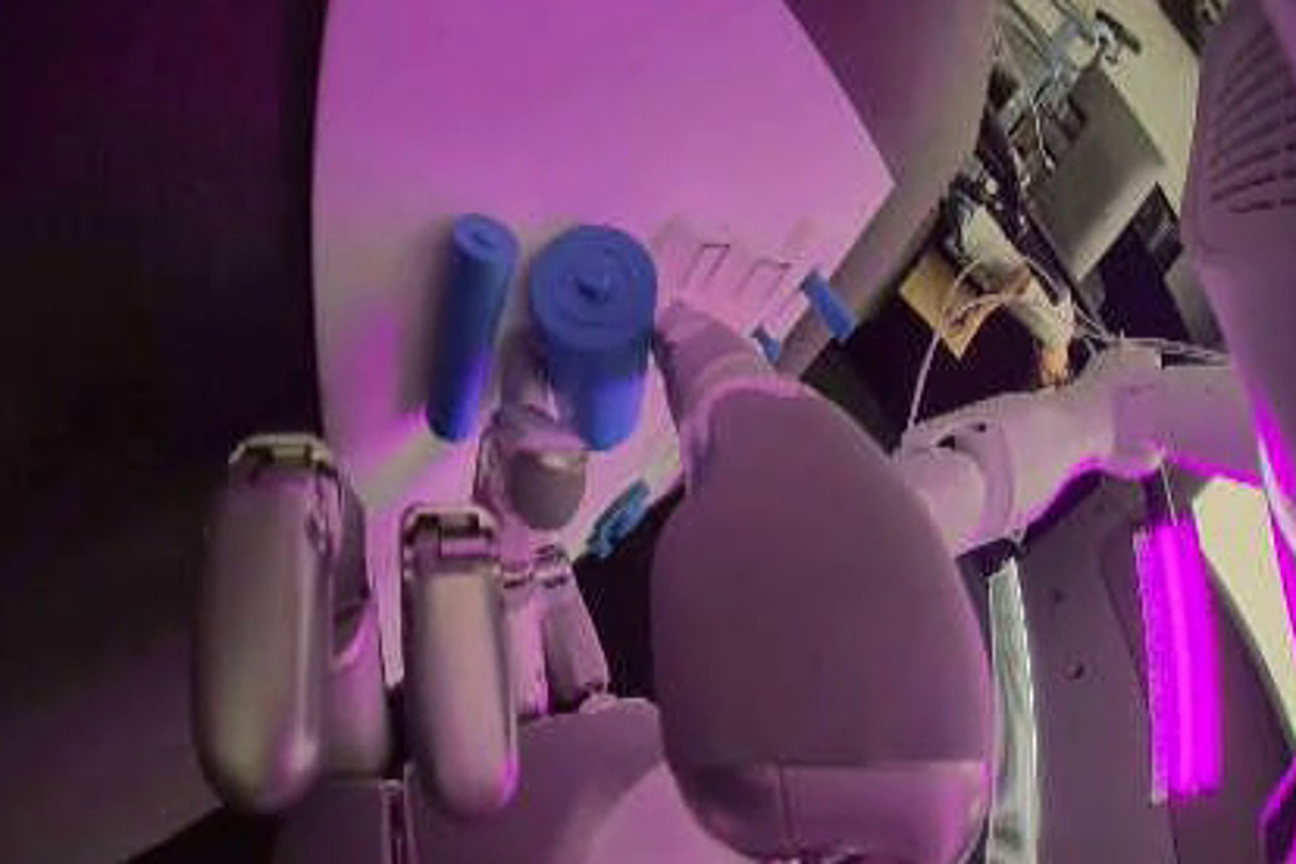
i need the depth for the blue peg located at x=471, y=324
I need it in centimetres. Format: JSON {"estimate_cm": 8.6}
